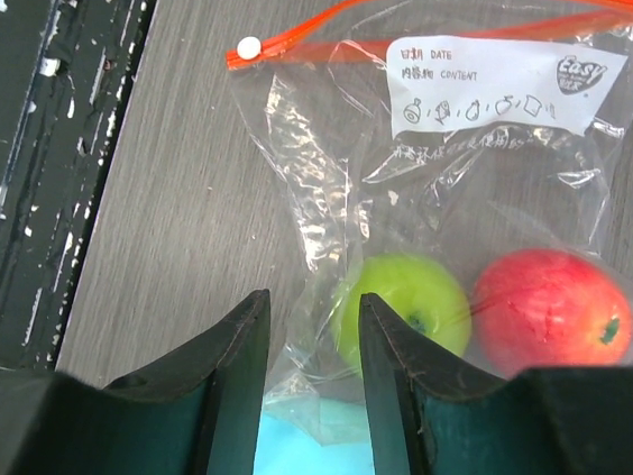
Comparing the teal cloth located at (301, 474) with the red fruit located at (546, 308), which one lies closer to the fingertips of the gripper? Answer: The red fruit.
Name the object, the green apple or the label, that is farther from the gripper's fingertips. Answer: The label.
